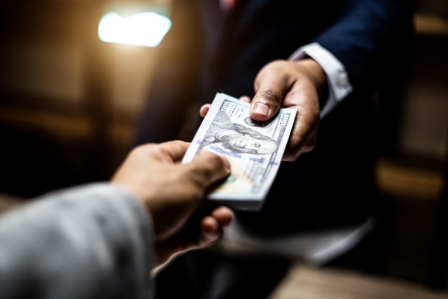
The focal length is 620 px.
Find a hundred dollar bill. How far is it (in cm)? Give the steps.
Pixel: (243, 150)
Edge pixels: (235, 98), (251, 208)
Size in pixels = sqrt((251 - 235)**2 + (208 - 98)**2) = 111 px
Physical size ~ 8.8 cm
Distance from the camera = focal length * physical size / size in pixels = 620 * 8.8 / 111 = 49.2 cm
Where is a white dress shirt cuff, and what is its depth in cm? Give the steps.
Pixel: (330, 72)
Edge pixels: (310, 43), (342, 99)
Size in pixels = sqrt((342 - 310)**2 + (99 - 43)**2) = 64 px
Physical size ~ 6.0 cm
Distance from the camera = focal length * physical size / size in pixels = 620 * 6.0 / 64 = 58.1 cm
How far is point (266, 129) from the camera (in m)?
0.511
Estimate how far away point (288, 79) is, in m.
0.540
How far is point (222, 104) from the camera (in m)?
0.523
